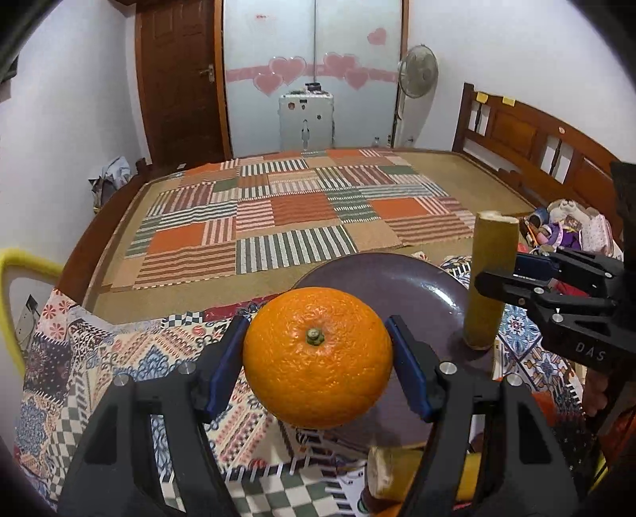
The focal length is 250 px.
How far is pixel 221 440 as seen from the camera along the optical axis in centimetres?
13.7

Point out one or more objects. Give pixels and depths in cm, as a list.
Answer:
- stalk (495, 248): 12.8 cm
- dark purple plate (417, 286): 23.6 cm
- wide striped mat (286, 223): 67.5 cm

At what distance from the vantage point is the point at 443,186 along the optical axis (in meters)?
0.918

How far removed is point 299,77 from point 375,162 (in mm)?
1133

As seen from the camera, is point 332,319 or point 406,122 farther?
point 406,122

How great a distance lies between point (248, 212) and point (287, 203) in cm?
12.8

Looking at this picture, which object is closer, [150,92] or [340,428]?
[340,428]

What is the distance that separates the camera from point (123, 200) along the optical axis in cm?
72.7

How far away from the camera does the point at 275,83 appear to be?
59.61 inches

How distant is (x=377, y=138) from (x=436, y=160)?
982mm

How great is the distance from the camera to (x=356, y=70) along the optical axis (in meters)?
1.558

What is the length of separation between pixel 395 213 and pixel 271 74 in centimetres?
157.0

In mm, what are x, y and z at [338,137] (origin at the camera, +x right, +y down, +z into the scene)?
(167, -1019, 1925)

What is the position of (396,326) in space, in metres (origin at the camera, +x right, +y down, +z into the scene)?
(0.035, 0.031, 0.102)

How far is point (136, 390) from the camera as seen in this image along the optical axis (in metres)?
0.056

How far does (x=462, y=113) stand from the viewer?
47.58 inches

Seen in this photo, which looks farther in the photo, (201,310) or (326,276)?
(201,310)

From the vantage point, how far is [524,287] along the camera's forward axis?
0.110 metres
